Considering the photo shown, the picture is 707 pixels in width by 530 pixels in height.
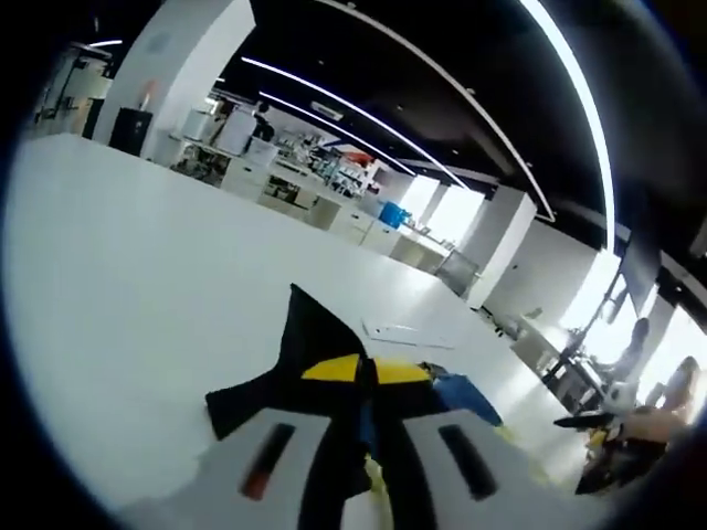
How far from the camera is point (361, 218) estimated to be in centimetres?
240.3

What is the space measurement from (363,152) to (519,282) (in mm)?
4824

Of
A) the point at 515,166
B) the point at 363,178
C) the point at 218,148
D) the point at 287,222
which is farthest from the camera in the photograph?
the point at 363,178

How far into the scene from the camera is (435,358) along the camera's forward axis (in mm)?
468

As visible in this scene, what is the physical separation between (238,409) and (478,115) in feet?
12.21

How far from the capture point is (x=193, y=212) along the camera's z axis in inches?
18.90

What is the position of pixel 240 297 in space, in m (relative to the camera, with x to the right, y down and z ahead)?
(-0.197, 0.063, 0.333)

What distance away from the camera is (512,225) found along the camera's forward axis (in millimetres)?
3843

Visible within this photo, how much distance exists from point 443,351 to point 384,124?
17.446 feet

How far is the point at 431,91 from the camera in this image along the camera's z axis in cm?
264.4

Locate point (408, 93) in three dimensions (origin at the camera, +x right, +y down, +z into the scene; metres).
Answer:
(0.724, -2.659, 3.017)

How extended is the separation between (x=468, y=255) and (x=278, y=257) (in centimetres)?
457.1

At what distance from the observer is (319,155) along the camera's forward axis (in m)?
5.42

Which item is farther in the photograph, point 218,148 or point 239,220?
point 218,148

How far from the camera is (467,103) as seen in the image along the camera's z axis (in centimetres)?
245.6

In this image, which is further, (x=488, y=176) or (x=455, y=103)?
(x=488, y=176)

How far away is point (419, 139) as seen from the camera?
480.4 cm
